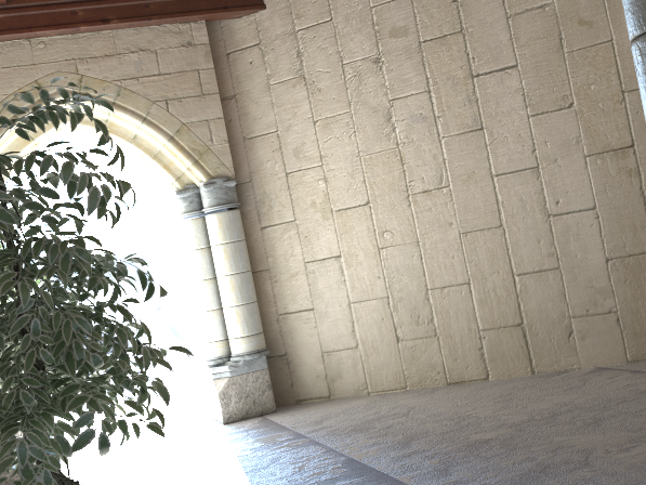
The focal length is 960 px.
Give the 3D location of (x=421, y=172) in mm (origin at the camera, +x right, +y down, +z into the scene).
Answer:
(686, -486, 6650)

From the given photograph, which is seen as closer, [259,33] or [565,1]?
[565,1]

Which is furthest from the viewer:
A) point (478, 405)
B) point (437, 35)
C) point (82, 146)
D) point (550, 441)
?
point (82, 146)

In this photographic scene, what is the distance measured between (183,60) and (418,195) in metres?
2.00

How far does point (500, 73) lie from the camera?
634cm

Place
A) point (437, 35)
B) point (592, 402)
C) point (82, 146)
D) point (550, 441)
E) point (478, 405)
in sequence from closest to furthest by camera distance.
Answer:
1. point (550, 441)
2. point (592, 402)
3. point (478, 405)
4. point (437, 35)
5. point (82, 146)

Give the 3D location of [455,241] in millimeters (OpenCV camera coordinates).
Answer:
(910, -4, 6570)

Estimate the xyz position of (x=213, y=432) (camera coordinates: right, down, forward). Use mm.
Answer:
(-756, 1317, 6674)

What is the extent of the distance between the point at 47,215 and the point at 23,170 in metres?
0.13

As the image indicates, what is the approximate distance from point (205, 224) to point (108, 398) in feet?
15.9

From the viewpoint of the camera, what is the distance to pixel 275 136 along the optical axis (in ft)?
23.6

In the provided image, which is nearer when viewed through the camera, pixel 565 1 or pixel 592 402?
pixel 592 402

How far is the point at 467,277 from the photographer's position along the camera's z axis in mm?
6545

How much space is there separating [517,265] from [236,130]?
2.40m

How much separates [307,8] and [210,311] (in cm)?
233

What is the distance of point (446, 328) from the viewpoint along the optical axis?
6.64m

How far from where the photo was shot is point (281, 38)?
7094 millimetres

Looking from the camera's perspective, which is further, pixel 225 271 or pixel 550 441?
pixel 225 271

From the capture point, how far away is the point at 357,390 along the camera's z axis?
700 cm

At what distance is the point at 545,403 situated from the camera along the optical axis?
5295mm

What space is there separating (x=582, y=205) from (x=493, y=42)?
1.23m

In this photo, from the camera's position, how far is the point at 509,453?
169 inches

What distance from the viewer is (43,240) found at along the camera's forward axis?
7.79ft
